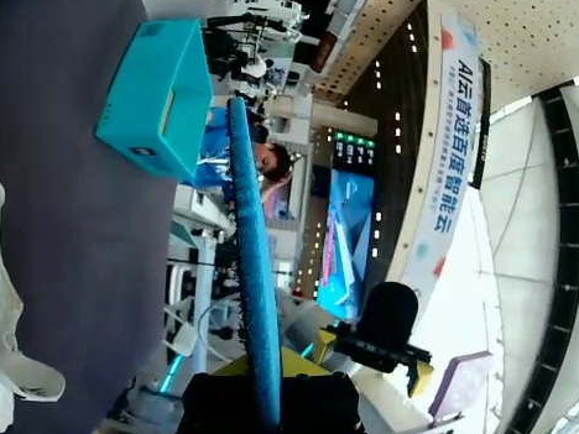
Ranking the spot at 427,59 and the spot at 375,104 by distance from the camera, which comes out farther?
the spot at 375,104
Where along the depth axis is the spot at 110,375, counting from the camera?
45 cm
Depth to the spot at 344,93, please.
807 cm
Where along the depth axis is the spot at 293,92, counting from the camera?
763 cm
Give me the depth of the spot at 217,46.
130 cm
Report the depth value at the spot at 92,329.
40 cm
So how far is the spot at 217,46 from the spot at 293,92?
700 cm
